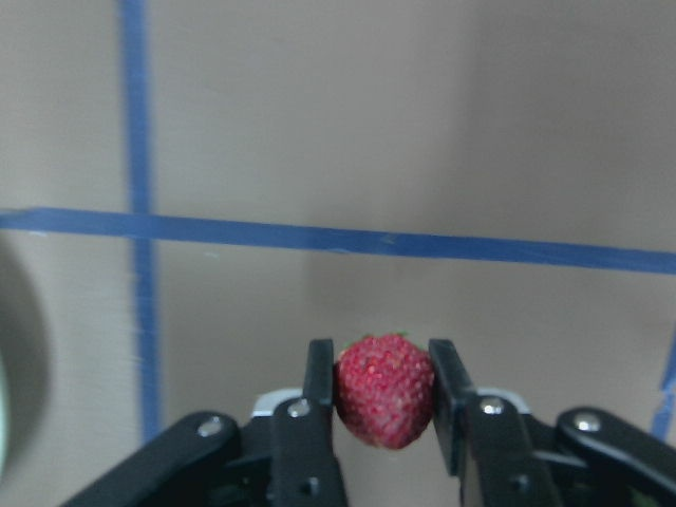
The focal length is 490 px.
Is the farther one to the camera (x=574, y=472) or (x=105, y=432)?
(x=105, y=432)

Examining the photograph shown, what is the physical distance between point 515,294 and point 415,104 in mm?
91

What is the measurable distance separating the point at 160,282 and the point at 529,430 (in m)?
0.153

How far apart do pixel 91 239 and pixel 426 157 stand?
0.137 metres

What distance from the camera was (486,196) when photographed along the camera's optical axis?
0.202m

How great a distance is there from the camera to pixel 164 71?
183 mm

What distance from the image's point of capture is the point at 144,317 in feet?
0.675

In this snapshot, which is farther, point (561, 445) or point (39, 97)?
point (39, 97)

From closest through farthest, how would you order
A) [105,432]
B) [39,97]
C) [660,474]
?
[660,474] → [39,97] → [105,432]

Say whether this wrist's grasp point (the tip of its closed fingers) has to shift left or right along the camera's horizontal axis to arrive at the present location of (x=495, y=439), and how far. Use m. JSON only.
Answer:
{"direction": "right", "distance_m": 0.018}

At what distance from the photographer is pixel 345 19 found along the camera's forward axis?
182 millimetres

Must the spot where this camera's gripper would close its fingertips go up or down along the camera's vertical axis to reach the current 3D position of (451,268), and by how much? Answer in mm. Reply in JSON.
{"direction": "up", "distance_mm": 32}

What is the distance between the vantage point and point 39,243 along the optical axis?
0.641 ft

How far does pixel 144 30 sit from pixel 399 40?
3.69 inches

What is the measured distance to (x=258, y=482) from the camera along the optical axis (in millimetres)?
81

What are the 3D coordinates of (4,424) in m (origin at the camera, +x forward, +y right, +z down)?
(0.197, -0.137, 0.069)

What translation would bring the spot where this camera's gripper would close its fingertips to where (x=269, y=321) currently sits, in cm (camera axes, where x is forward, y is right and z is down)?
(5.0, -4.4, -0.9)

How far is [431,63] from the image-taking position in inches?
7.39

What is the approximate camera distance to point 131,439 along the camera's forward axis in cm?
21.9

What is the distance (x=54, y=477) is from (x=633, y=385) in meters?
0.268

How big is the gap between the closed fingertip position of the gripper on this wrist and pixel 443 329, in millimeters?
64

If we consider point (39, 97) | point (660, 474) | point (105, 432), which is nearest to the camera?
point (660, 474)

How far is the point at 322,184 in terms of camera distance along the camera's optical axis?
197mm

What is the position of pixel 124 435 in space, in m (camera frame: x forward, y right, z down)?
(0.219, -0.099, 0.082)

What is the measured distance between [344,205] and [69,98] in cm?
11.1

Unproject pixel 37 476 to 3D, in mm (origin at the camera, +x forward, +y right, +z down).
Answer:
(221, -139, 101)

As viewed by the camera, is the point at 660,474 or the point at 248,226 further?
the point at 248,226
